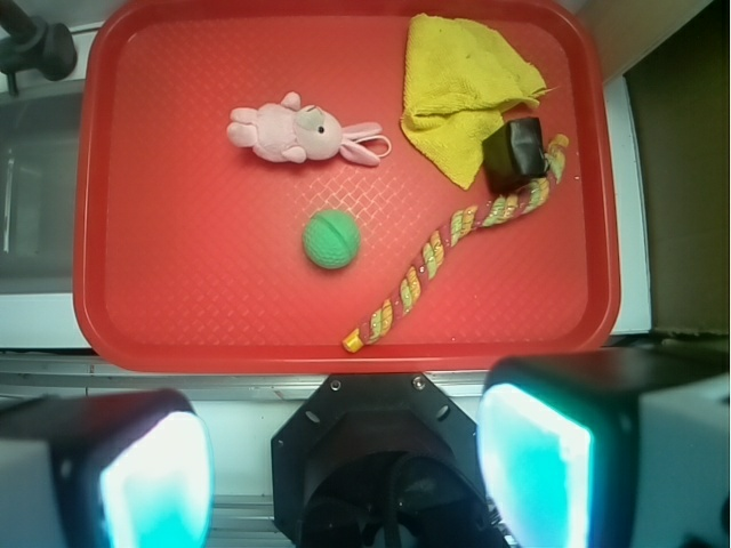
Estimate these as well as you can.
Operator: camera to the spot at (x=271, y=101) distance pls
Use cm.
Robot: 29.1 centimeters
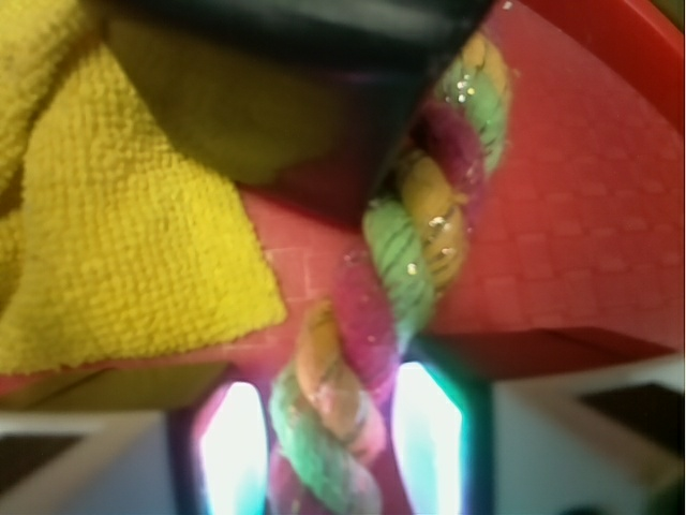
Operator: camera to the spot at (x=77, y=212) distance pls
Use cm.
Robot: 6.3 centimeters
